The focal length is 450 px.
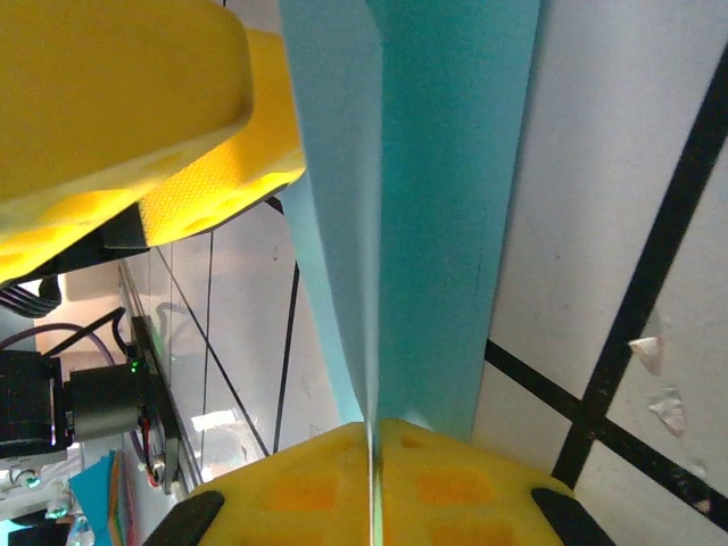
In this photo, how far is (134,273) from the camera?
1.701 ft

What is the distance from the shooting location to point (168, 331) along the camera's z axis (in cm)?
35.0

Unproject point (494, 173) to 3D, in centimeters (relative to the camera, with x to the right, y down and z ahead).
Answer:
(2.2, -1.8, 7.7)

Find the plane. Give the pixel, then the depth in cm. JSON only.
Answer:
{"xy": [444, 205], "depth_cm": 8.3}

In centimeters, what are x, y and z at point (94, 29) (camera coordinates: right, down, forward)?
(-3.1, -2.9, 5.1)

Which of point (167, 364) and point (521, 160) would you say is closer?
point (521, 160)

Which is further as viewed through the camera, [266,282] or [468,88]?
[266,282]

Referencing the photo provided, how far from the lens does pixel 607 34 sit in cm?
6.1

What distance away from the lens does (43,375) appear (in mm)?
367

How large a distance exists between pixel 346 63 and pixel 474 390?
6.8cm

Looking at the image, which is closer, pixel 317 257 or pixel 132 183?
pixel 132 183

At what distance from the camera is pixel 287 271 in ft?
0.51

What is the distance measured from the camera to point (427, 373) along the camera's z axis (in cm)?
9.1

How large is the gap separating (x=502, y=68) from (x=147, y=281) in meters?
0.43

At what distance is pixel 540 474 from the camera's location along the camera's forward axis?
0.220ft

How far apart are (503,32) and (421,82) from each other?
0.64 inches

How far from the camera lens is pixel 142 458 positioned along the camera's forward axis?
0.45 meters

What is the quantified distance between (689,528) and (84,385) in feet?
1.41
